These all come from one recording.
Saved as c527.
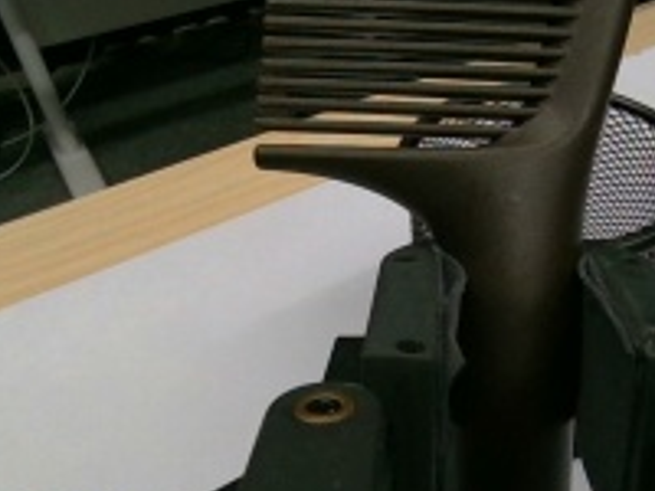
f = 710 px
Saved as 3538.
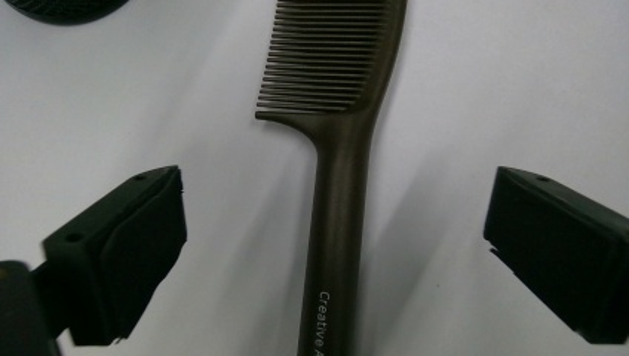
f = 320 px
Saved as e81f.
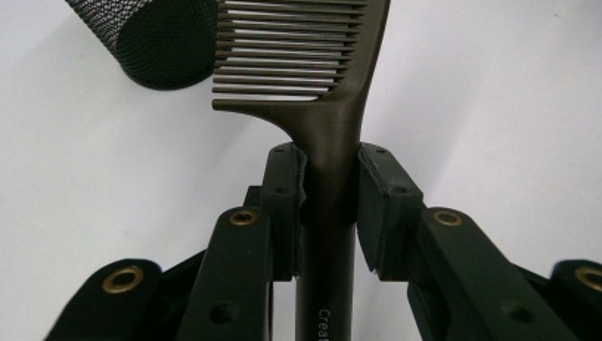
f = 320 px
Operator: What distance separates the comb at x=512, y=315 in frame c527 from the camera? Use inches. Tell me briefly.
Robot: 3.8 in or so.
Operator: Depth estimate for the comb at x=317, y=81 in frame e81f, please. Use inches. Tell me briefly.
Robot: Close to 3.9 in.
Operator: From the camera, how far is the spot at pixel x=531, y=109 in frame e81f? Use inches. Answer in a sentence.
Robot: It's 7.7 in away.
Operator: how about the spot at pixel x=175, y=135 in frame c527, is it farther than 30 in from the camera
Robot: Yes.
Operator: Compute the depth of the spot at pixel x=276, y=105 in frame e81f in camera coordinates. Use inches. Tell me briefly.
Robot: Depth: 3.7 in.
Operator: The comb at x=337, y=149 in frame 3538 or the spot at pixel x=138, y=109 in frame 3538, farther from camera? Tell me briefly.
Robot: The spot at pixel x=138, y=109 in frame 3538.
